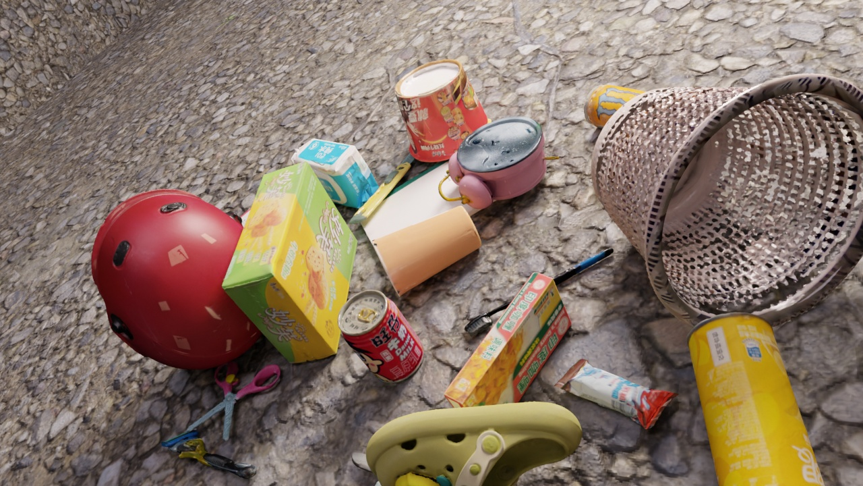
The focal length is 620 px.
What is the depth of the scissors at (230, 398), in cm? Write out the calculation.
Opposite edges: (185, 432), (278, 366)
True size parallel to the image plane ~ 14.2 cm
Size in pixels = sqrt((278 - 185)**2 + (432 - 366)**2) = 114 px
Distance = focal length * true size / size in pixels = 620 * 14.2 / 114 = 77.2 cm
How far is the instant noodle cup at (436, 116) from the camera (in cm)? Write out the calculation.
Opposite edges: (406, 73), (448, 159)
True size parallel to the image plane ~ 14.7 cm
Size in pixels = sqrt((448 - 406)**2 + (159 - 73)**2) = 96 px
Distance = focal length * true size / size in pixels = 620 * 14.7 / 96 = 94.9 cm
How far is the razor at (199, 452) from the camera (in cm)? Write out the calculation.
Opposite edges: (179, 435), (249, 478)
True size parallel to the image plane ~ 9.5 cm
Size in pixels = sqrt((249 - 179)**2 + (478 - 435)**2) = 82 px
Distance = focal length * true size / size in pixels = 620 * 9.5 / 82 = 71.8 cm
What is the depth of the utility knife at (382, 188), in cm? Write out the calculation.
Opposite edges: (413, 157), (354, 224)
True size parallel to the image plane ~ 13.8 cm
Size in pixels = sqrt((413 - 354)**2 + (224 - 157)**2) = 89 px
Distance = focal length * true size / size in pixels = 620 * 13.8 / 89 = 96.1 cm
